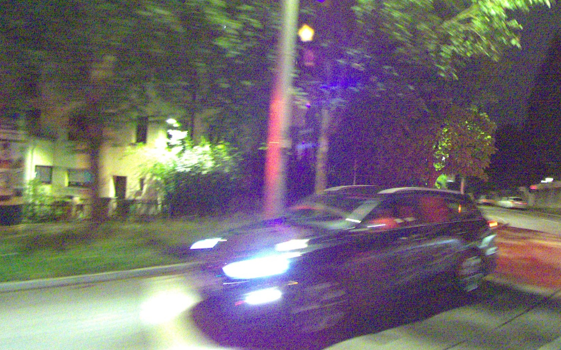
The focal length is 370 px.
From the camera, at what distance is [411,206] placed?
4.49 metres

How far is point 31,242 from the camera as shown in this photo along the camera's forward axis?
620 cm

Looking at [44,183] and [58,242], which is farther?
[44,183]

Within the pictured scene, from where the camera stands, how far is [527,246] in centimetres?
903

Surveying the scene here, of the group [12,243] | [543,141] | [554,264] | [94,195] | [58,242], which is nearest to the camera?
[12,243]

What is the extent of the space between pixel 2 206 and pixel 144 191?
554 centimetres

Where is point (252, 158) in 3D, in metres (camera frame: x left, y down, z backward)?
(1.14, -0.66, -15.61)

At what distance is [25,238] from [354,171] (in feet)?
39.9

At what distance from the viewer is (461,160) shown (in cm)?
1448

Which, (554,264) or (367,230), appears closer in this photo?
(367,230)

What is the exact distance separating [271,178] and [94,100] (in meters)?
4.36

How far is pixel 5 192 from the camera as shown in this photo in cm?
1148

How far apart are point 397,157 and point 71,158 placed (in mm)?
15149

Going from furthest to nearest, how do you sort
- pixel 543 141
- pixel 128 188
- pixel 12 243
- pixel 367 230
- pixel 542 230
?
pixel 543 141 → pixel 128 188 → pixel 542 230 → pixel 12 243 → pixel 367 230

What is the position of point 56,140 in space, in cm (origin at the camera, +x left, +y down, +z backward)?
(1086, -160, -1835)

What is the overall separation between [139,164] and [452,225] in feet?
46.5

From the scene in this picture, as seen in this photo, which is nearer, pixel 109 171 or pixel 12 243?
pixel 12 243

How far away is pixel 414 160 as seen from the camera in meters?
18.4

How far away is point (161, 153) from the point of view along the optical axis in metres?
16.6

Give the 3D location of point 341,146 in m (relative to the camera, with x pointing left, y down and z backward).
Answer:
(-2.71, -1.24, -16.16)

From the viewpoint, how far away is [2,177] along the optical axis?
11419 mm

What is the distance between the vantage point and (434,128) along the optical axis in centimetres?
1398

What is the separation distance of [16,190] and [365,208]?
12.0 metres
